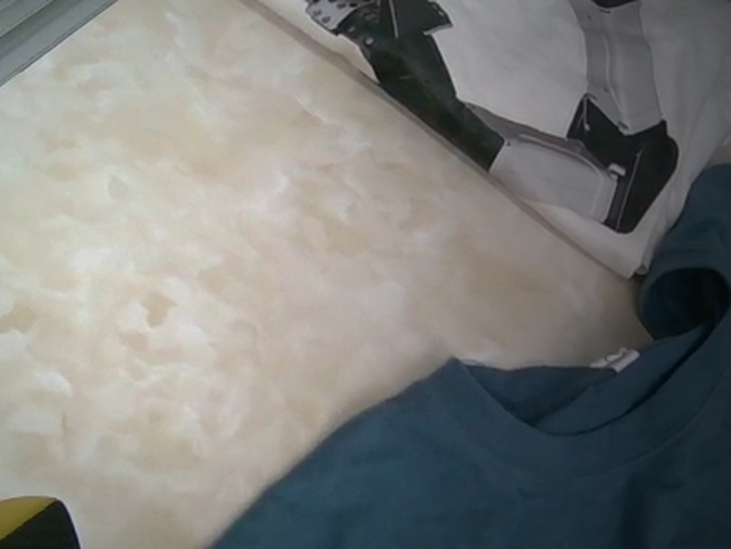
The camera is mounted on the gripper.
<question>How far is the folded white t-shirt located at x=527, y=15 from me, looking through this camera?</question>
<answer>38.7 cm</answer>
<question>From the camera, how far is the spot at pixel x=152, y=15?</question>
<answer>34.2 cm</answer>
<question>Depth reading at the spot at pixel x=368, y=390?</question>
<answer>29.1 cm</answer>
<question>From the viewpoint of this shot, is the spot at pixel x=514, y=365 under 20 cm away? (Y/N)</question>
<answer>N</answer>
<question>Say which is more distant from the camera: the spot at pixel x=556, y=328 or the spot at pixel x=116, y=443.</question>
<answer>The spot at pixel x=556, y=328</answer>
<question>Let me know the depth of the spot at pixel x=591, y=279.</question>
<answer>34.7 cm</answer>
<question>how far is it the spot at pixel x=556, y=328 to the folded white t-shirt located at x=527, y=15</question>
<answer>17.7 cm</answer>
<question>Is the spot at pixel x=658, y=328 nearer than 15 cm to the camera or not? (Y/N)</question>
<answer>N</answer>
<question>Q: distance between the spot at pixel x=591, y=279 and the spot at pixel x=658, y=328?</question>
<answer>4.1 cm</answer>
